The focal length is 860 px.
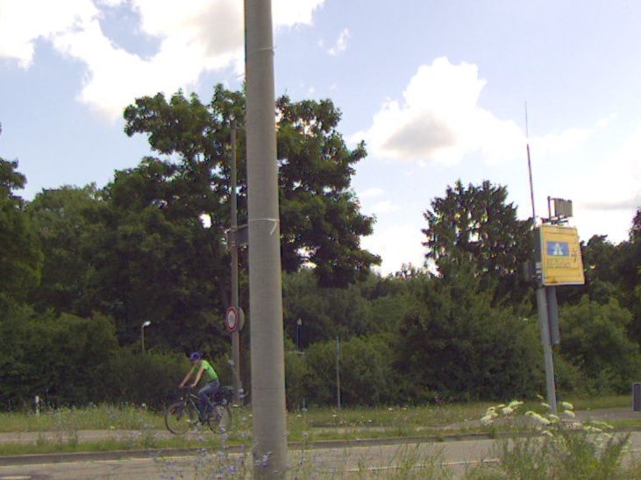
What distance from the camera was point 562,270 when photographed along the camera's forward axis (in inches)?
876

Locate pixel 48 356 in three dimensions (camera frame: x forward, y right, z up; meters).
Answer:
(33.27, -10.81, -4.44)

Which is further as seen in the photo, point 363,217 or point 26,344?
point 26,344

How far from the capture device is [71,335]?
107ft

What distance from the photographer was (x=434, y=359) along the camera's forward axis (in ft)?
121

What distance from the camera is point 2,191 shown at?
108ft

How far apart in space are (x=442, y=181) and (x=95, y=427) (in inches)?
2234

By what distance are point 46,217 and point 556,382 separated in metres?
29.9

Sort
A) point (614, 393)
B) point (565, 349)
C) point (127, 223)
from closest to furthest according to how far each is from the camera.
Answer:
point (127, 223) < point (614, 393) < point (565, 349)

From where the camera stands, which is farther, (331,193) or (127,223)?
(331,193)

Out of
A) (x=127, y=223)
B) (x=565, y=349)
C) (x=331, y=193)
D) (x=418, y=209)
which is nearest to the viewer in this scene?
(x=127, y=223)

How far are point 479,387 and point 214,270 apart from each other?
13140 millimetres

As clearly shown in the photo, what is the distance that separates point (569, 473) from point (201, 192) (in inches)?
981

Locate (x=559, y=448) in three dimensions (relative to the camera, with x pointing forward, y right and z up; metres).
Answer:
(9.10, 2.47, -2.10)

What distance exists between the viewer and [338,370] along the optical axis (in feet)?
115

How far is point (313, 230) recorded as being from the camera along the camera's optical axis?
3017cm

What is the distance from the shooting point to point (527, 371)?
38.0 metres

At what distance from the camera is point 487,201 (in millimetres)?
72514

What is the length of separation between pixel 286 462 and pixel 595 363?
1495 inches

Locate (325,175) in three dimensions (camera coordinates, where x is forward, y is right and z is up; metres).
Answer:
(30.02, 0.12, 2.06)

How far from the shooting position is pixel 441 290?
35261mm

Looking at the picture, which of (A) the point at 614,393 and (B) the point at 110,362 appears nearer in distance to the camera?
(B) the point at 110,362

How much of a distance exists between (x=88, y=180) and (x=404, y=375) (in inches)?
1031
